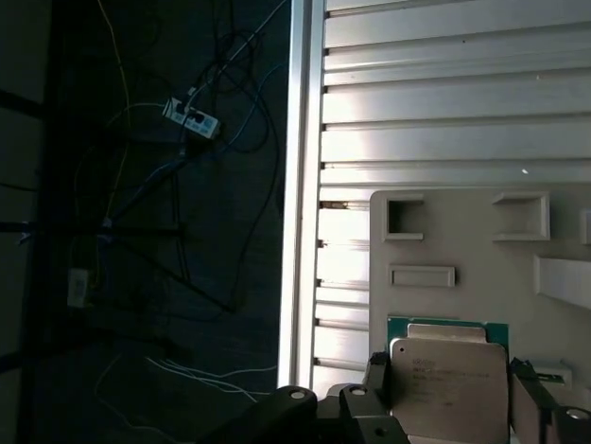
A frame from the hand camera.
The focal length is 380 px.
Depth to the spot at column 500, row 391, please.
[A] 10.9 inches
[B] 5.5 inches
B
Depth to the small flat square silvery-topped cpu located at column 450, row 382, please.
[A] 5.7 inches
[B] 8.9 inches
A
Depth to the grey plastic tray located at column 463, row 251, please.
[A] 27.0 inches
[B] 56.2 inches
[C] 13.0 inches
C
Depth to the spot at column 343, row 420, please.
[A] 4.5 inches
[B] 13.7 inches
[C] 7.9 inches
A
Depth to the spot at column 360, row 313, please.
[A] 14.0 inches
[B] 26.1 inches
A
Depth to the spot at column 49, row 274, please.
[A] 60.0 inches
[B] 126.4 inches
A
